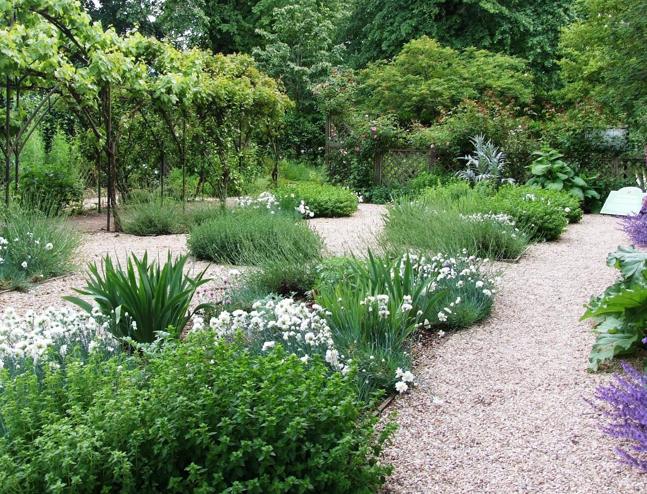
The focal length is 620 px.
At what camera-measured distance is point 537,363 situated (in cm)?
378

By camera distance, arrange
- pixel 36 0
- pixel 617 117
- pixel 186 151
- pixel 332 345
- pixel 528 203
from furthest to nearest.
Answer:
1. pixel 617 117
2. pixel 186 151
3. pixel 528 203
4. pixel 36 0
5. pixel 332 345

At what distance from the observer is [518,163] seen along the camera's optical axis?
12.0m

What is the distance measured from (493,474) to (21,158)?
1083cm

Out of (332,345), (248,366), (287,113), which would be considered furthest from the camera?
(287,113)

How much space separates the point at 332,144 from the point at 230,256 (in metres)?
8.78

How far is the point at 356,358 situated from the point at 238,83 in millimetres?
7232

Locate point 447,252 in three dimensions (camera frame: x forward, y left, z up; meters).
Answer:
(5.49, -1.06, -0.04)

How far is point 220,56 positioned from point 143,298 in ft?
27.1

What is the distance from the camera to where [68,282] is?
5.43 meters

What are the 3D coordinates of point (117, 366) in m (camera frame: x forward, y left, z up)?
(2.52, 0.84, -0.49)

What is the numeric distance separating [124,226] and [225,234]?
2533mm

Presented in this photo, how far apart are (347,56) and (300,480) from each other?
64.3 feet

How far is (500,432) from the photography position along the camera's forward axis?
2937mm

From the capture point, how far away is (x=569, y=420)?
305 centimetres

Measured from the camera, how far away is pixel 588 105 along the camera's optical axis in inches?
484

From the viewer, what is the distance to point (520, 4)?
18316 mm

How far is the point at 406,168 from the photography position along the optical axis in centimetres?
1308

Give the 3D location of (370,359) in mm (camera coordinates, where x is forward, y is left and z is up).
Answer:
(3261, -235, -569)

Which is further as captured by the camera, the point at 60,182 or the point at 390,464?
the point at 60,182

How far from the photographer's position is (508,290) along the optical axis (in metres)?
5.39

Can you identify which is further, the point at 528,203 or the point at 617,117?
the point at 617,117

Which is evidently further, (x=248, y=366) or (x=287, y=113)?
(x=287, y=113)
